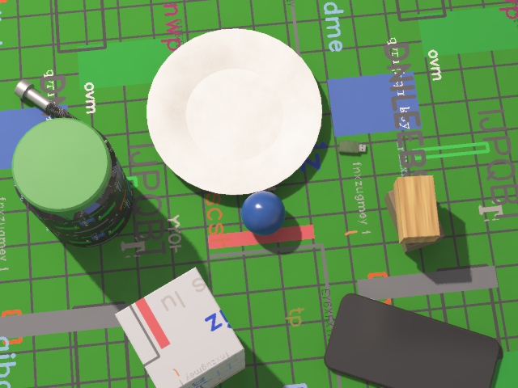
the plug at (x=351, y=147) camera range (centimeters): 95.1
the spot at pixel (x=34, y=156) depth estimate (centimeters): 80.1
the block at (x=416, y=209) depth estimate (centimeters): 88.1
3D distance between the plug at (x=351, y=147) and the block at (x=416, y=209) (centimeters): 10.7
